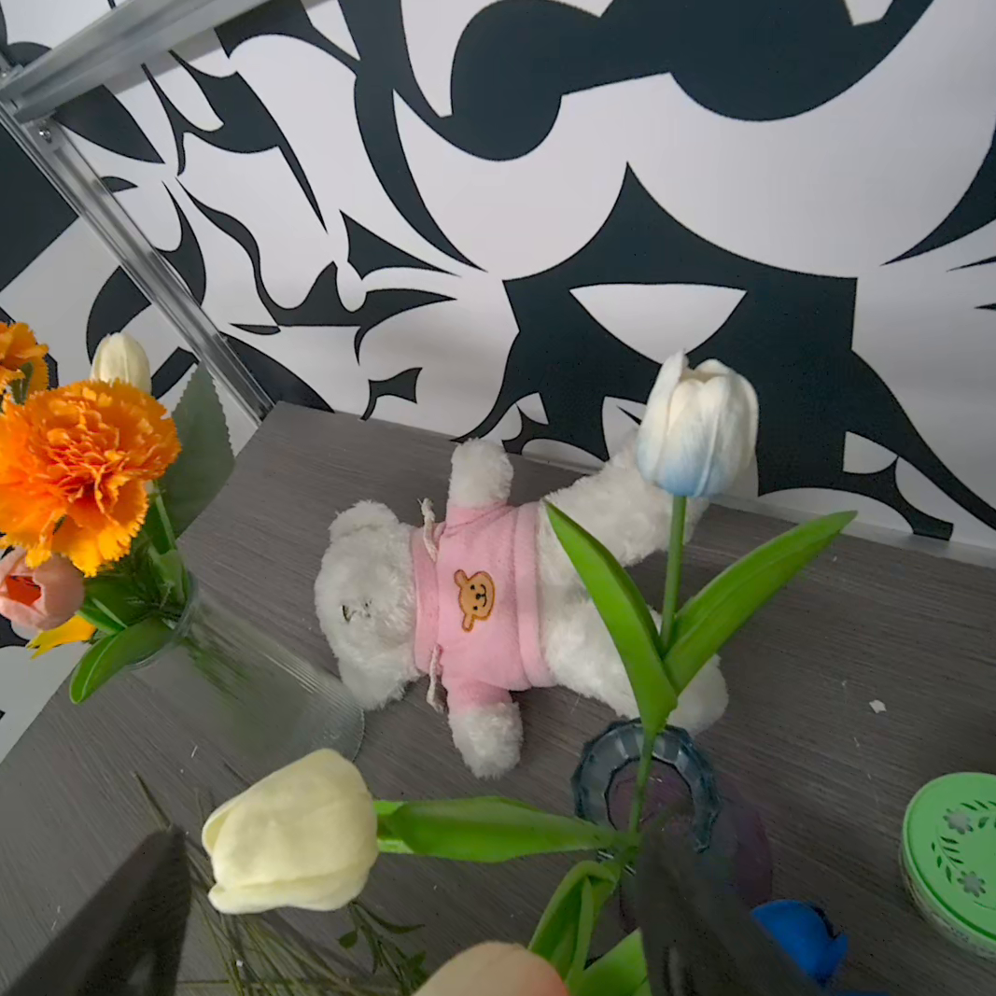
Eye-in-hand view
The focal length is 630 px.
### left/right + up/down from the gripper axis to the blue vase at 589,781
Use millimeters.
65 mm right and 137 mm down

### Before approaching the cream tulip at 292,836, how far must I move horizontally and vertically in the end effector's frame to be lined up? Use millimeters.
36 mm left and 49 mm down

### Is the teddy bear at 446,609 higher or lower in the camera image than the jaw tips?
higher

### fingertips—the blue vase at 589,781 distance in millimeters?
roughly 202 mm

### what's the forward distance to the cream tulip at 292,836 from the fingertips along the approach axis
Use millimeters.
roughly 40 mm

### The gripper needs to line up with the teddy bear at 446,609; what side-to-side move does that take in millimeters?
3 mm right

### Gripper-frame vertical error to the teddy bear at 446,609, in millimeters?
173 mm down

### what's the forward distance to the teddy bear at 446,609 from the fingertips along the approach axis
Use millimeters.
roughly 303 mm

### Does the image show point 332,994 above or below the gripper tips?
below

